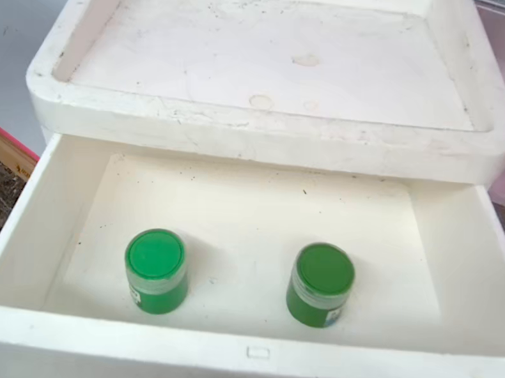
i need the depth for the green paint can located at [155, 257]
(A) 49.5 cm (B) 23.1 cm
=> B
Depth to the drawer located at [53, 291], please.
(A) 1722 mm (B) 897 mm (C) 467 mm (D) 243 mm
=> D
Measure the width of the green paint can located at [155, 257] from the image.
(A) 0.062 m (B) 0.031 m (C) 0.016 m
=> B
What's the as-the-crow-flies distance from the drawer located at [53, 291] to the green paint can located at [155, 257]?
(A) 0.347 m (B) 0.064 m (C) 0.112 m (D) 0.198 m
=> B
